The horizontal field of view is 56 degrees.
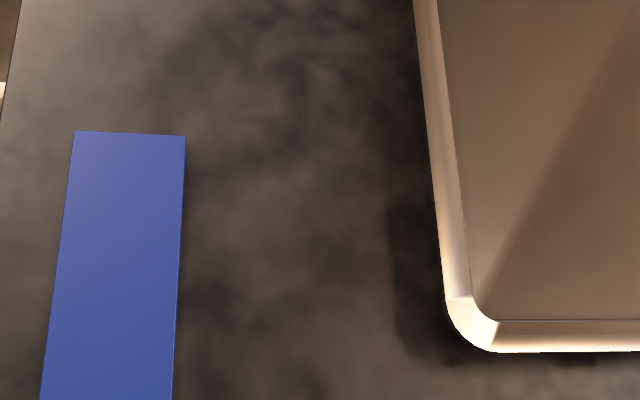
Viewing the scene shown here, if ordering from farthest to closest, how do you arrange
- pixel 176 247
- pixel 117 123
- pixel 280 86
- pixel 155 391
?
1. pixel 280 86
2. pixel 117 123
3. pixel 176 247
4. pixel 155 391

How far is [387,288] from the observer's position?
329 mm

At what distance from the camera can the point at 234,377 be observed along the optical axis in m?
0.298

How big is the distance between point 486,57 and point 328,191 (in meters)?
0.146

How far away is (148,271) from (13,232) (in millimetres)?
71

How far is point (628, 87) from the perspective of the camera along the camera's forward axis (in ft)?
1.336

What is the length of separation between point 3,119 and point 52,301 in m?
0.107

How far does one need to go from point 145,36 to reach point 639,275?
326 mm

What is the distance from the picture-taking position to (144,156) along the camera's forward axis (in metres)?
0.329

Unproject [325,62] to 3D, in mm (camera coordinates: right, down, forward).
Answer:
(3, -86, 376)

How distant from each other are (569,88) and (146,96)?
27.1 cm

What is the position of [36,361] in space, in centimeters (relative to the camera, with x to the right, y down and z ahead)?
(-13.4, 7.6, 28.5)

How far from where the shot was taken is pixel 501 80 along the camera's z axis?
390 millimetres

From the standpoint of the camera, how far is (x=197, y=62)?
0.360 meters

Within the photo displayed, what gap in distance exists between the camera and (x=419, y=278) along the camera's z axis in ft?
1.097

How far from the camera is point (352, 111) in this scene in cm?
36.6

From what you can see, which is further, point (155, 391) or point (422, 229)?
point (422, 229)

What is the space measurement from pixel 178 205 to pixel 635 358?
0.269 m

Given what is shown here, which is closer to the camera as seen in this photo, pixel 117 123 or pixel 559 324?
pixel 559 324

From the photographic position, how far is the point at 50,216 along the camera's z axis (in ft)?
1.019

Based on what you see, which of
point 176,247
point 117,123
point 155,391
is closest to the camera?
point 155,391

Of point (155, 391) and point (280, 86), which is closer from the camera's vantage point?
point (155, 391)

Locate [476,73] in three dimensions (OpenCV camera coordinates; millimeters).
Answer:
(101, -82, 389)
